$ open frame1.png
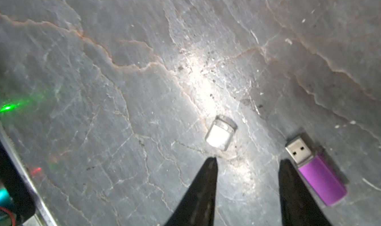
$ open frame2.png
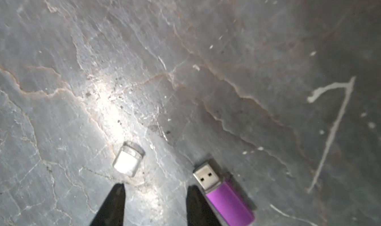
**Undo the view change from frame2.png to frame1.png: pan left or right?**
right

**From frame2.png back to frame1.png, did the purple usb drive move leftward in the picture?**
no

